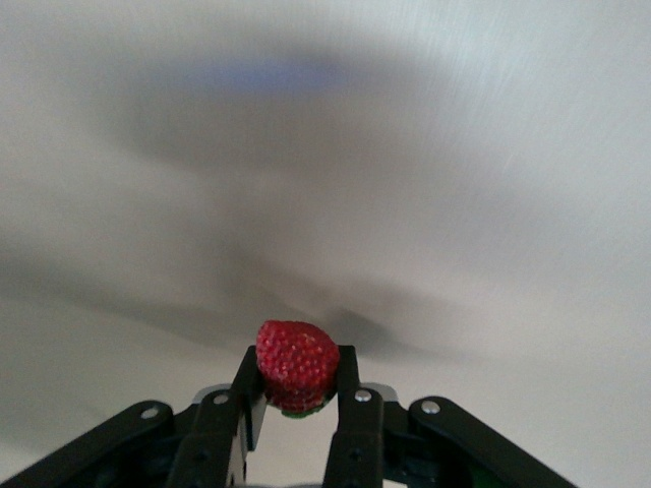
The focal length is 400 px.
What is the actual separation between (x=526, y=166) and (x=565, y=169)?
0.040 ft

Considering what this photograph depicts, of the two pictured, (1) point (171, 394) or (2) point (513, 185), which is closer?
(2) point (513, 185)

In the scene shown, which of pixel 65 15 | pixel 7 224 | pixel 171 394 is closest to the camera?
pixel 65 15

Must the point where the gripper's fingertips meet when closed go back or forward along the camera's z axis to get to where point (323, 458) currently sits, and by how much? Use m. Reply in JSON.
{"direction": "forward", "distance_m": 0.022}

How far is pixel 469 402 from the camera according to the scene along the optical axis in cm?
16.5

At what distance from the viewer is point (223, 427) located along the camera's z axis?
99 mm

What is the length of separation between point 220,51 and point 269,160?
1.42 inches

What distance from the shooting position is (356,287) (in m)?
0.149

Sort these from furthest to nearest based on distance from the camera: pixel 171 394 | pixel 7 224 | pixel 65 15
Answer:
pixel 171 394
pixel 7 224
pixel 65 15

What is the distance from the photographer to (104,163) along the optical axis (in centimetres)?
13.8

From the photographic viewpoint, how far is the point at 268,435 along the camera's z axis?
183mm

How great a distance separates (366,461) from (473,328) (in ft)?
0.269

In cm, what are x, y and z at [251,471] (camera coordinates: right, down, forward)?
(-3.8, 11.3, 19.5)

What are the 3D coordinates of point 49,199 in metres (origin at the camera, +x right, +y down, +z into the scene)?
(-0.104, -0.017, 0.145)

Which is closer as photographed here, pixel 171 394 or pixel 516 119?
pixel 516 119

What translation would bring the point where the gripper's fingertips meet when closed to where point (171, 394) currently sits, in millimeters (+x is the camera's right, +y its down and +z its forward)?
(-60, 8, 14)

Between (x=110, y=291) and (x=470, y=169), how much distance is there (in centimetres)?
14.5

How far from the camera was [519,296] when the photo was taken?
14.4cm

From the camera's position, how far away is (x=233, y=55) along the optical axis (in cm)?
12.2

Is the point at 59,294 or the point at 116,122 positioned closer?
the point at 116,122

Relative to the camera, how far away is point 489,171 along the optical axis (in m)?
0.129

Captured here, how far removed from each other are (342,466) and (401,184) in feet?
0.282

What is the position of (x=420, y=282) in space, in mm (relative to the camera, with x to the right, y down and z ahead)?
(34, 13, 146)

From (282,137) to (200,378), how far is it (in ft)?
0.364

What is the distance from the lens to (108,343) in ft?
0.554

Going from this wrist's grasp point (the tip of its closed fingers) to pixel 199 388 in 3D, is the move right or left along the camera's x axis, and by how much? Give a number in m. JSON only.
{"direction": "left", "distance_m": 0.046}

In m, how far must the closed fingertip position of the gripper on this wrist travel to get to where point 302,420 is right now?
0.024
